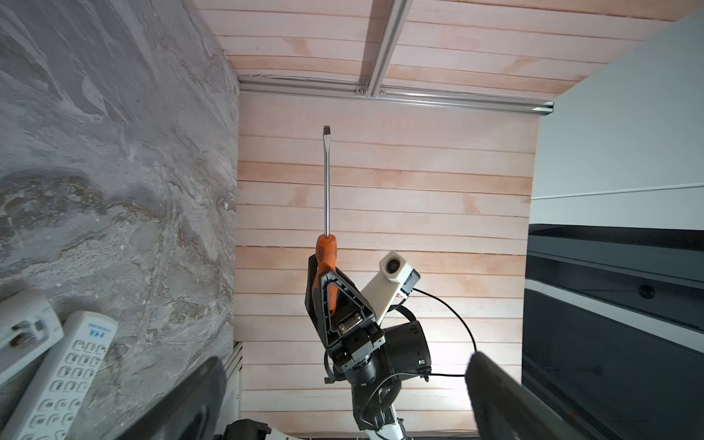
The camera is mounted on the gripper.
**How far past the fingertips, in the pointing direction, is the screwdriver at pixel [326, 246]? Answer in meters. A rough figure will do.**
0.16 m from the fingertips.

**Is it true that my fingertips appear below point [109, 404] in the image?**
No.

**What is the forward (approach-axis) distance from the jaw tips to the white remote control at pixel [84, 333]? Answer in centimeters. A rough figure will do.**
12 cm in the pointing direction.

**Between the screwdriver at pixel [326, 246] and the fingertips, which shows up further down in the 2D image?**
The fingertips are further down in the 2D image.

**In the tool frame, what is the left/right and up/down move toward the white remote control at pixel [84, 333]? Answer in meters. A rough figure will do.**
Move 0.26 m left and 0.11 m down.

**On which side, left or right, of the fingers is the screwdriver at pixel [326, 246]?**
The answer is left.

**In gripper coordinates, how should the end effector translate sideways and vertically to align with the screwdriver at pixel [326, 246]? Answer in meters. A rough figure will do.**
Move the gripper 0.02 m left and 0.05 m down.

